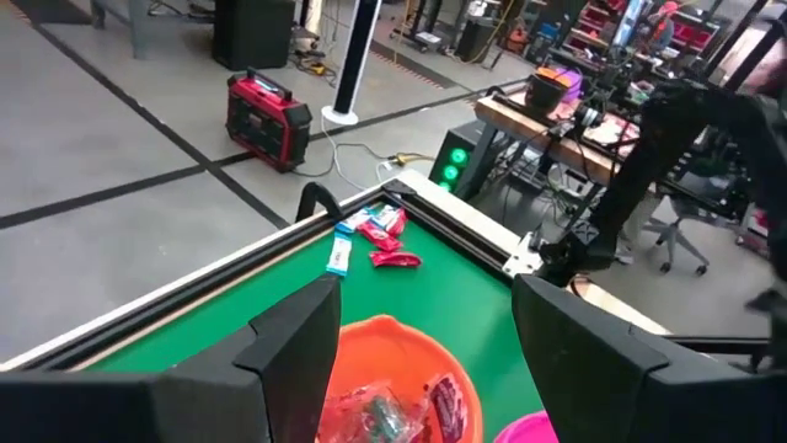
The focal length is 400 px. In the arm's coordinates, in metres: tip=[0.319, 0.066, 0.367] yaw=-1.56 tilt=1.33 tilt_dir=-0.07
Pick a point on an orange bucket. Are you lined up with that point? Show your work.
Orange bucket: pixel (389, 352)
Going straight down, the gripper lands: below the image
Error right in the image ≈ 0.062 m
Error up in the image ≈ 0.189 m
Image right, in the arm's axes = (cos(yaw), sin(yaw)) = (cos(-1.56), sin(-1.56)) = (0.011, -1.000)
Image up, in the arm's axes = (-sin(yaw), cos(yaw)) = (1.000, 0.011)
Move = error right · image right + error up · image up = 0.062 · (0.011, -1.000) + 0.189 · (1.000, 0.011) = (0.190, -0.060) m
Goal = tip + move = (0.319, 0.066) + (0.190, -0.060) = (0.509, 0.006) m
Length of the move = √(0.190² + (-0.060)²) = 0.199 m
Lined up (within 0.02 m)? 0.199 ≥ 0.02, so no
